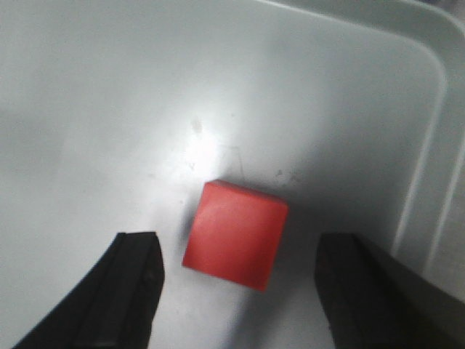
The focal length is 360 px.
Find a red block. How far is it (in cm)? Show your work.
Location: (235, 238)
Edge pixels: (194, 221), (277, 246)
Size in pixels = √((277 - 194)² + (246 - 221)²) = 87 px
Actual size ≈ 3.4 cm
Depth = focal length × actual size / size in pixels = 360 × 3.4 / 87 = 14.1 cm
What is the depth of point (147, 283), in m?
0.105
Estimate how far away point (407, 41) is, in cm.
17.0
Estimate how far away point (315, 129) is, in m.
0.176
